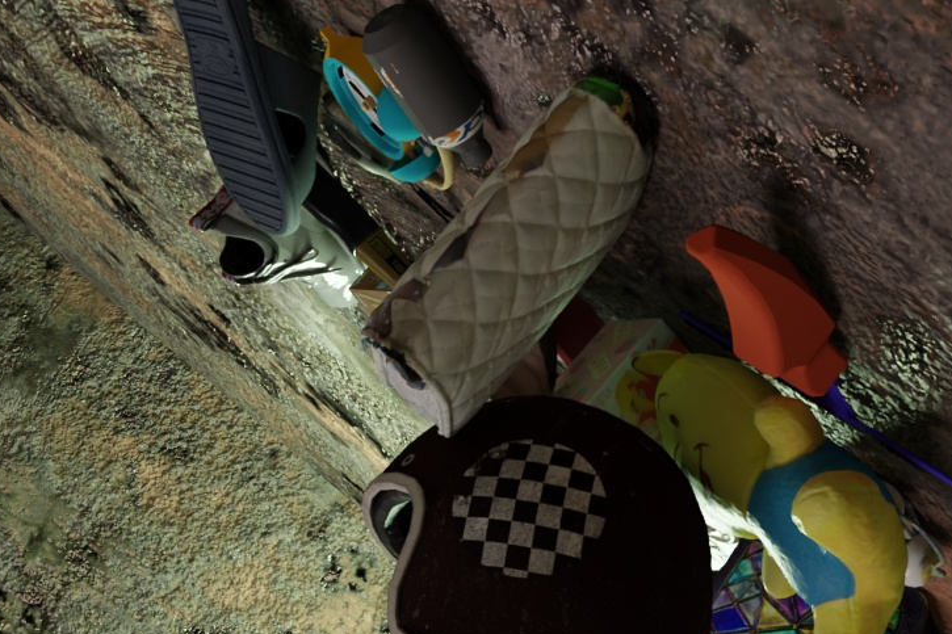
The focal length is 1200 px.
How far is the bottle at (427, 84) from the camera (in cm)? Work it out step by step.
Edge pixels: (381, 10), (488, 160)
Real size ~ 11.5 cm
Apparent size = sqrt((488 - 381)**2 + (160 - 10)**2) = 184 px
Distance from the camera = focal length * real size / apparent size = 1200 * 11.5 / 184 = 75.0 cm
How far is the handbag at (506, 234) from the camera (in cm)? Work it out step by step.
Edge pixels: (632, 97), (387, 383)
Real size ~ 21.0 cm
Apparent size = sqrt((632 - 387)**2 + (383 - 97)**2) = 377 px
Distance from the camera = focal length * real size / apparent size = 1200 * 21.0 / 377 = 66.8 cm
